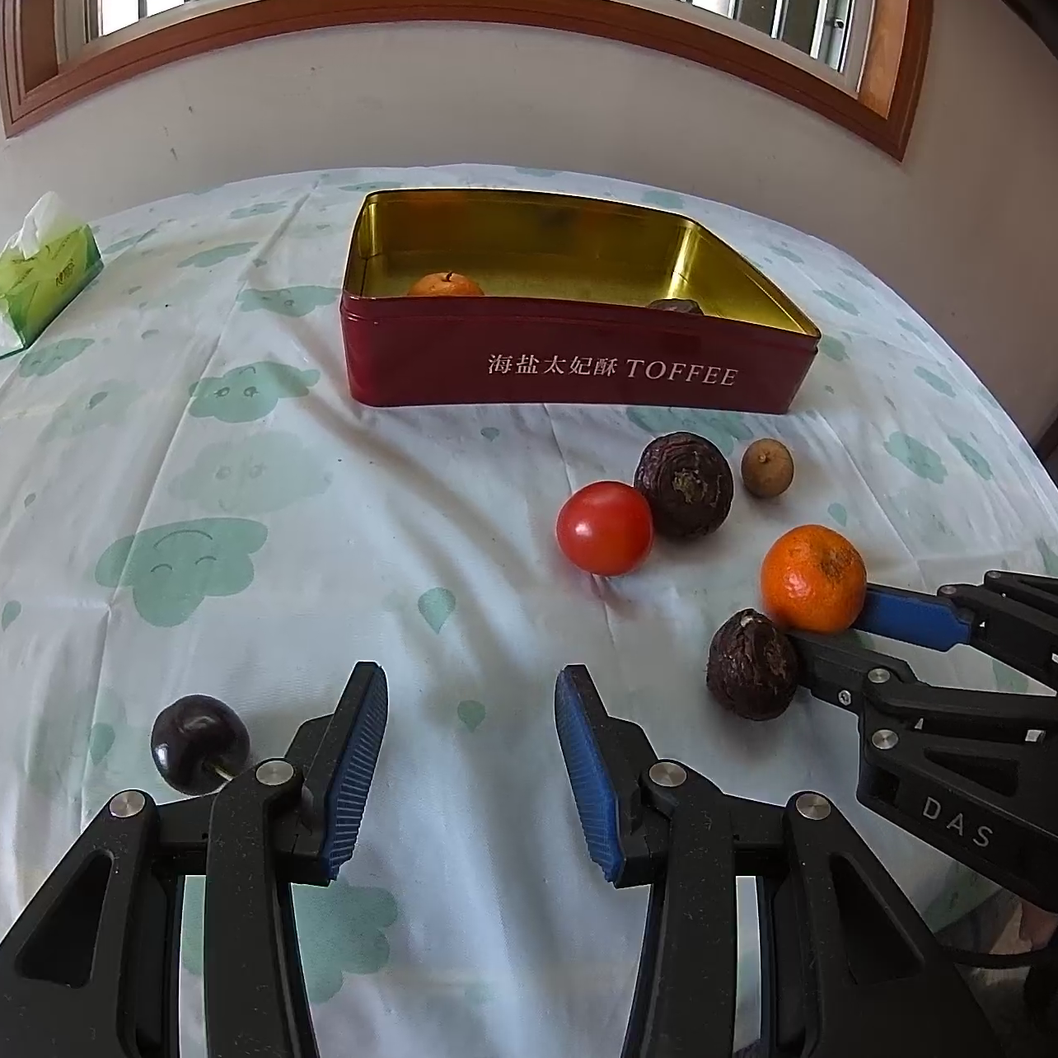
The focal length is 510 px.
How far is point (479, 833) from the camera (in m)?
0.117
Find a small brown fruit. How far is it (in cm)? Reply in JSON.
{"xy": [765, 465], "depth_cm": 18.1}
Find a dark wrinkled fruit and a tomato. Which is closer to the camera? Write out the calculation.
Dark wrinkled fruit: at (751, 657), depth ≈ 12.6 cm
Tomato: at (605, 524), depth ≈ 15.1 cm
Depths: 12.6 < 15.1
Answer: dark wrinkled fruit
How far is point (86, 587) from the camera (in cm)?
15.0
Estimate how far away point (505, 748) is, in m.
0.131
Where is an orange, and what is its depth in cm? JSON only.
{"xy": [811, 576], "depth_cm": 13.9}
